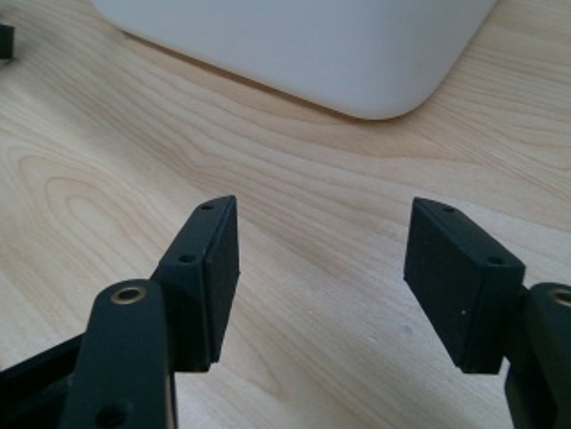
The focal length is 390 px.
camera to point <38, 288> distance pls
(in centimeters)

That's 18.4cm.

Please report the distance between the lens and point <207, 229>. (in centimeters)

Maybe 8.7cm.

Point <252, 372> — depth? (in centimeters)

15.0cm from the camera.

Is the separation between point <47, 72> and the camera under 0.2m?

No

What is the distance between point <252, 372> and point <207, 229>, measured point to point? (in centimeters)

About 8.5cm.

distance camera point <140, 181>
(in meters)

Roughly 0.208m from the viewpoint.

